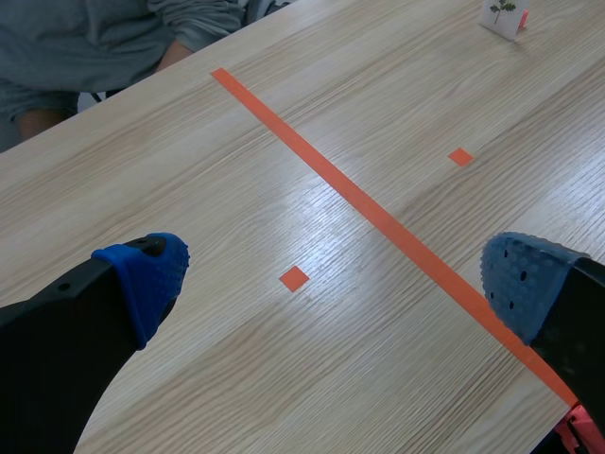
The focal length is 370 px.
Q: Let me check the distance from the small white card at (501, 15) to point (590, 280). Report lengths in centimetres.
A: About 52.8 cm
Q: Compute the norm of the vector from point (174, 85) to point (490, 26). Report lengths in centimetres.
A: About 43.7 cm
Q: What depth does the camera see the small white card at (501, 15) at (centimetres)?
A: About 47.2 cm
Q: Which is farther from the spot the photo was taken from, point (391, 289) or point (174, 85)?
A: Point (174, 85)
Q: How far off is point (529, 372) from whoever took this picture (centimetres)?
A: About 27.5 cm
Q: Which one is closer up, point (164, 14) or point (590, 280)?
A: Point (590, 280)
